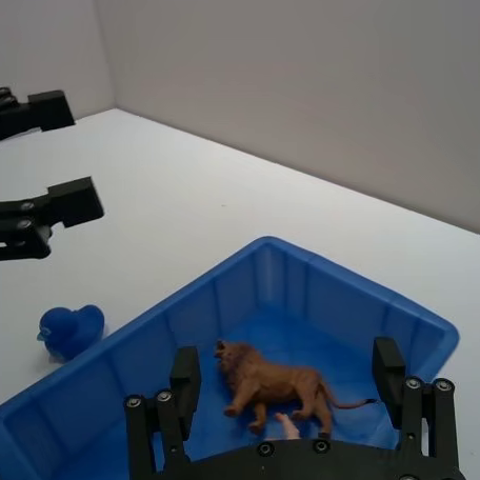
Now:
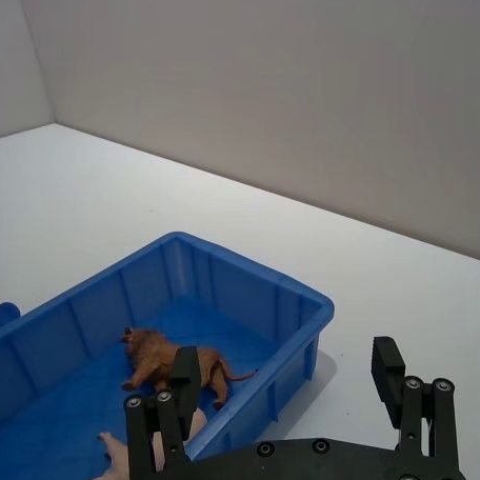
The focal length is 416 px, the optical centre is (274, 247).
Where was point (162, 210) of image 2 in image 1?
[235, 205]
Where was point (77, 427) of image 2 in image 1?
hidden
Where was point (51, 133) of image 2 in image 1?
[114, 120]
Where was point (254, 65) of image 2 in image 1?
[340, 52]
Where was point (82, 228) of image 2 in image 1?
[155, 223]
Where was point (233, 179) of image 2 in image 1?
[305, 173]
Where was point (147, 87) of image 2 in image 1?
[218, 74]
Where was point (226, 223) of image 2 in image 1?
[305, 222]
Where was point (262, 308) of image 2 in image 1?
[365, 327]
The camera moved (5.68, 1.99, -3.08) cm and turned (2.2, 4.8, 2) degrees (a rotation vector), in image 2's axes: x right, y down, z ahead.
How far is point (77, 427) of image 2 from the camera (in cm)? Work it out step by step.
In image 1: hidden, so can't triangulate
Estimated depth: about 29.9 cm
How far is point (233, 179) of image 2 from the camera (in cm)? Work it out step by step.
In image 1: (305, 173)
Lens distortion: small
With the camera's turn undone = (305, 173) rotated by (-2.2, -4.8, -2) degrees = (268, 189)
Shift in x = 268 - 233 = 35 px
Pixels from centre = 268 - 274 = -6 px
Depth = (focal length * move right - pixels from centre * move ahead) / shift = (416 * 5.68 - (-6) * (-3.08)) / 35 = (2362.88 - 18.48) / 35 = 2344.4 / 35 = 67.0 cm
